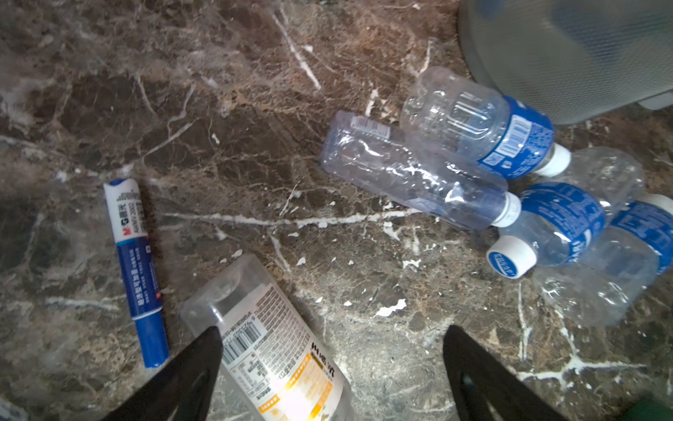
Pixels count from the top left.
Question: Estimate depth: the spot at pixel (167, 185). (in cm)
Answer: 19.7 centimetres

Question: For this image, determine the depth of the spot at pixel (372, 84). (in cm)
Answer: 24.8 centimetres

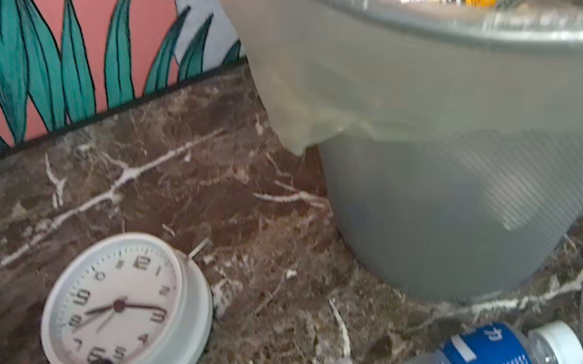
Question: Estimate depth: the spot at pixel (243, 111). (in cm)
Answer: 53.1 centimetres

Question: For this image, determine the depth of the spot at pixel (128, 317). (in cm)
Answer: 38.2 centimetres

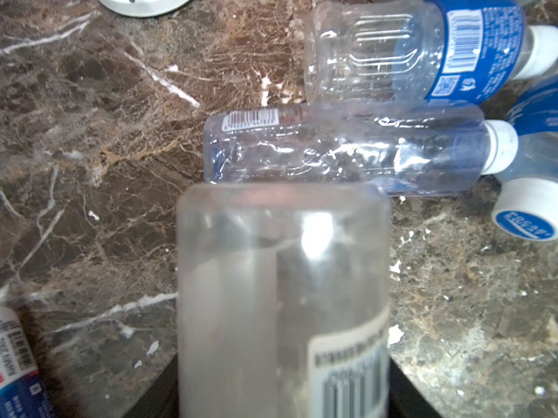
Question: Estimate depth: the spot at pixel (196, 99). (in cm)
Answer: 18.9 centimetres

Question: For this image, determine the depth of the spot at pixel (407, 179). (in cm)
Answer: 13.2 centimetres

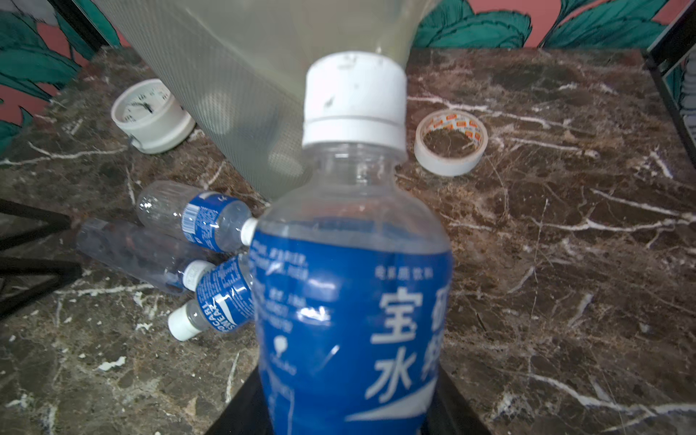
Question: Estimate depth: the spot at pixel (110, 330). (in cm)
Answer: 29.1 centimetres

Question: For this image, determine the depth of the spot at pixel (156, 417). (in cm)
Answer: 24.6 centimetres

